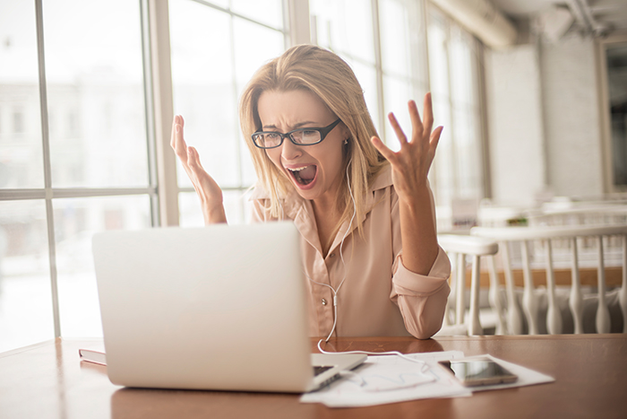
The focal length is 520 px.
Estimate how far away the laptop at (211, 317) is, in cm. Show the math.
Edge pixels: (106, 369), (364, 357)
True size across the line of sight ≈ 35.1 cm
Apparent size = √((364 - 106)² + (369 - 357)²) = 258 px
Depth = focal length · true size / apparent size = 520 · 35.1 / 258 = 70.7 cm
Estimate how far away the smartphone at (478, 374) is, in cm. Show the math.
Edge pixels: (438, 362), (517, 379)
True size across the line of sight ≈ 11.6 cm
Apparent size = √((517 - 438)² + (379 - 362)²) = 81 px
Depth = focal length · true size / apparent size = 520 · 11.6 / 81 = 74.5 cm
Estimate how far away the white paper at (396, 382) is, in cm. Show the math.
Edge pixels: (299, 400), (461, 385)
True size across the line of sight ≈ 22.5 cm
Apparent size = √((461 - 299)² + (400 - 385)²) = 163 px
Depth = focal length · true size / apparent size = 520 · 22.5 / 163 = 71.8 cm
